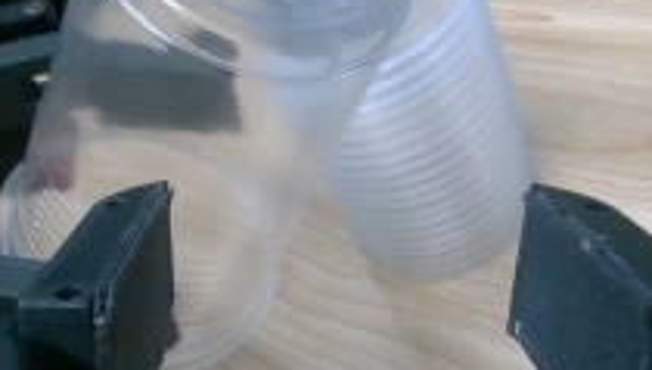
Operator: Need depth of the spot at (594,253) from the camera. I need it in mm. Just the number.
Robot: 84
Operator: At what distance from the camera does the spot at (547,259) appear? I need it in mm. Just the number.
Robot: 96
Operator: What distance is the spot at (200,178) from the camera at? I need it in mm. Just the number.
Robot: 122
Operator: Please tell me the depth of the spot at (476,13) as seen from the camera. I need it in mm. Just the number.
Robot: 191
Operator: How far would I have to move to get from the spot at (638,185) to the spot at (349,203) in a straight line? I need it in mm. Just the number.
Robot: 97
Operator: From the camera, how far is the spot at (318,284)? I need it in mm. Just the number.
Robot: 261
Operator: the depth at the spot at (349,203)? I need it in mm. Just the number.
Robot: 232
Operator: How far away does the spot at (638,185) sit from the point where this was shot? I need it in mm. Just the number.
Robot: 234
